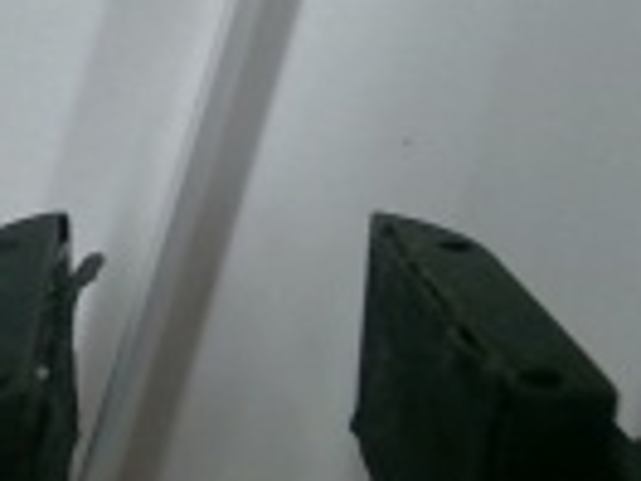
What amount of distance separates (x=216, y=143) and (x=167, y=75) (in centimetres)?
1.0

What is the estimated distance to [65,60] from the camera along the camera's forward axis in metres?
0.125

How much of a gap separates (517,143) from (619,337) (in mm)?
25

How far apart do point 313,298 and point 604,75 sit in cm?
4.2

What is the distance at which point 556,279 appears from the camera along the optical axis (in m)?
0.128

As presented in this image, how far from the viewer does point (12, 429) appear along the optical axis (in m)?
0.069

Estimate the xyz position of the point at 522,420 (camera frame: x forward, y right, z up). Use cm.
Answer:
(7.4, 1.3, -1.2)

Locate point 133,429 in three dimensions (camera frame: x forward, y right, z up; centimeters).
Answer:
(12.2, -2.2, -2.2)

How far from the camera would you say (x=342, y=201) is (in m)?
0.127

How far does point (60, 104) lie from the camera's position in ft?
0.409

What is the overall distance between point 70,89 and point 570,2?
0.060 meters

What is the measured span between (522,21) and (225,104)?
3.6cm

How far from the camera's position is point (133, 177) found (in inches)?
4.89

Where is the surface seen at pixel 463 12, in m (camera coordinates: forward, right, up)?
(0.130, 0.016, 0.027)

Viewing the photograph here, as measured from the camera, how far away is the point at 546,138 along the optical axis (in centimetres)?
12.9

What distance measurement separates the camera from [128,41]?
126mm

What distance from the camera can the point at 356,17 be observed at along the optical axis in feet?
0.422
